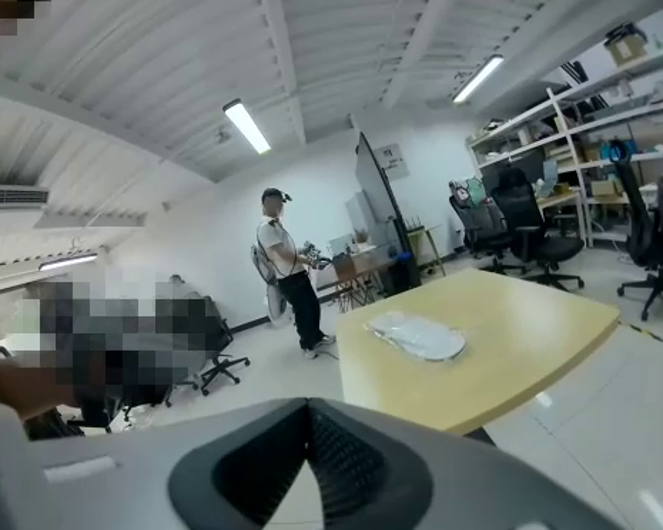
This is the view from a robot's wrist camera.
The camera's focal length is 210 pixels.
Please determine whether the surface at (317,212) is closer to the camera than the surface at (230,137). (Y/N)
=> N.
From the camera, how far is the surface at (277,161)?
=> 3.52 m.
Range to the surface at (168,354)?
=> 0.18 m.
